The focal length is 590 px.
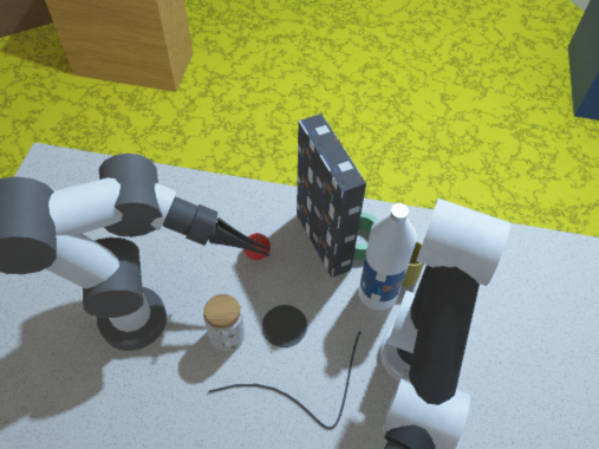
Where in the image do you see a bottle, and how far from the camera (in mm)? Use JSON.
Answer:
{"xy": [386, 259], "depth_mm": 1111}

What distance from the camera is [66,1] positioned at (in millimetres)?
2635

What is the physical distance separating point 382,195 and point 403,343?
5.172ft

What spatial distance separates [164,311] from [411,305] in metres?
0.514

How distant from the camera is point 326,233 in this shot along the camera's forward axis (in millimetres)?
1244

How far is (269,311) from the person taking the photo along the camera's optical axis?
1276 millimetres

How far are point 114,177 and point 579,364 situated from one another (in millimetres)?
1000

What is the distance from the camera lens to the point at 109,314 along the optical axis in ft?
3.635

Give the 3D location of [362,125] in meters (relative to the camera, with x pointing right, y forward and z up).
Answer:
(0.302, 2.852, 0.472)

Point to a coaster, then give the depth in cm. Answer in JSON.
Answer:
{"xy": [284, 325], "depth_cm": 125.8}

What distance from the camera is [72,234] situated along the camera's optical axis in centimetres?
98.3

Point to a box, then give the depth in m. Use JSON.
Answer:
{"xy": [327, 194], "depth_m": 1.149}

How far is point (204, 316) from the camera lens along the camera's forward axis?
3.747ft

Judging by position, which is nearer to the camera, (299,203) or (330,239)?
(330,239)

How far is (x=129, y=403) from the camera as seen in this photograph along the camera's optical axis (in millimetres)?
1166

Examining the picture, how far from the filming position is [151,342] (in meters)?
1.229

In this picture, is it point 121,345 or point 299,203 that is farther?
point 299,203

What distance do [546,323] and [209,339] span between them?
2.387 feet

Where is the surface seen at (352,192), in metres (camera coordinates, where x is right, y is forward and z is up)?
(0.097, 1.083, 0.059)
